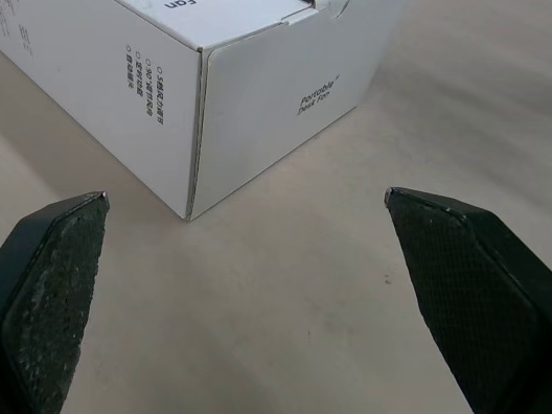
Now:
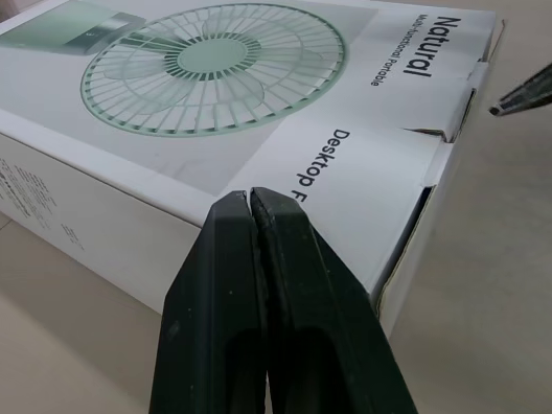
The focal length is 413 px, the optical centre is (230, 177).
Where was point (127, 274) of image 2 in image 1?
[59, 77]
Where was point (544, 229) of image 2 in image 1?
[402, 158]
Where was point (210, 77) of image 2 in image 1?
out of view
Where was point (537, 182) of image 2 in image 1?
[416, 130]
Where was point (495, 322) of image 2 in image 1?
[330, 197]
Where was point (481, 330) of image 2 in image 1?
[317, 198]
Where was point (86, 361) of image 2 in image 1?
[5, 134]
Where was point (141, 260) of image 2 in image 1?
[72, 56]
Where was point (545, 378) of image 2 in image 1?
[345, 234]
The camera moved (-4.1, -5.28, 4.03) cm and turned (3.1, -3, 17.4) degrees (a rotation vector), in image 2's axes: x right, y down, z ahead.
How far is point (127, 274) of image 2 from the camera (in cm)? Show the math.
In image 1: (59, 77)
Lens distortion: small
Corrected for the turn = (59, 77) rotated by (-3.1, 3, -17.4) degrees = (67, 153)
Shift in y = 153 - 274 = -121 px
Pixels from centre = 153 - 177 = -24 px
Depth = (focal length × move down - pixels from centre × move ahead) / shift = (413 × (-5.28) - (-24) × 4.03) / (-121) = (-2180.64 - (-96.72)) / (-121) = -2083.92 / (-121) = 17.2 cm
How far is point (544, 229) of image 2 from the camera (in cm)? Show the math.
In image 1: (402, 158)
Lens distortion: small
Corrected for the turn = (402, 158) rotated by (-3.1, 3, -17.4) degrees = (416, 125)
Shift in x = 416 - 544 = -128 px
Pixels from centre = 416 - 230 = 186 px
Depth = (focal length × move right - pixels from centre × move ahead) / shift = (413 × (-4.1) - 186 × 4.03) / (-128) = (-1693.3 - 749.58) / (-128) = -2442.88 / (-128) = 19.1 cm
